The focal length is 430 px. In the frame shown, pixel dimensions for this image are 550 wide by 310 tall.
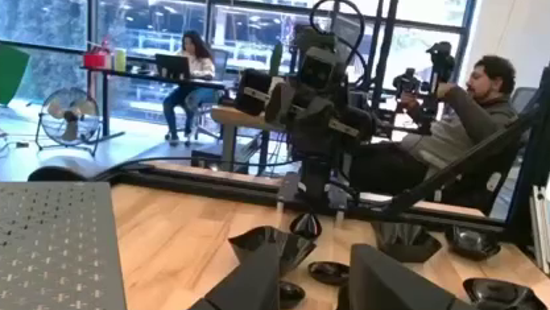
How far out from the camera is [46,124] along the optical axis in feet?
14.395

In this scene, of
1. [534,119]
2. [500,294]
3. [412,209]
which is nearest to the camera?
[500,294]

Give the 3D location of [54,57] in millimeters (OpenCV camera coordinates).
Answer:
(-2292, -1008, 4538)

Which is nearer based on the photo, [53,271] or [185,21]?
[53,271]

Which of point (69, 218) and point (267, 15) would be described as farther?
point (267, 15)

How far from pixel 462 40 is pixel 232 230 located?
12.251 ft

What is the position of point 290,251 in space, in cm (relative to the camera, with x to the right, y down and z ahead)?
(2.0, 12.4, 53.9)

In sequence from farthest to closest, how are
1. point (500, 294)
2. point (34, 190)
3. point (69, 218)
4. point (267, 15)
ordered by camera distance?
point (267, 15) > point (500, 294) > point (34, 190) > point (69, 218)

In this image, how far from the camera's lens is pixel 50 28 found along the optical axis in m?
4.496

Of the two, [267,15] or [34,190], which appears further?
[267,15]

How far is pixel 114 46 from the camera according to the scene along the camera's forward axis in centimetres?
450.1

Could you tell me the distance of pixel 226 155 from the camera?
214.0cm

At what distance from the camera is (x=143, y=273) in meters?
0.487

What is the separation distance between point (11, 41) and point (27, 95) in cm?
55.8

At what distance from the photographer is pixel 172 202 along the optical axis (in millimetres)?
731

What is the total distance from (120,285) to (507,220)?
28.48 inches

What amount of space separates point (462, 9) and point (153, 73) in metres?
2.952

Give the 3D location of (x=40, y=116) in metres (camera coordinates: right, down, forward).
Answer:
(-2.394, -0.384, 4.398)

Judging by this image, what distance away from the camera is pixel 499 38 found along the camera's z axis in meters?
3.612

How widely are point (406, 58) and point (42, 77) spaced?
145.36 inches

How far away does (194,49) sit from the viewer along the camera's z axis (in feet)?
14.303

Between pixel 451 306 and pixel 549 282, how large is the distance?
651mm

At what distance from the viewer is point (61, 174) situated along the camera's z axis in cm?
68.6
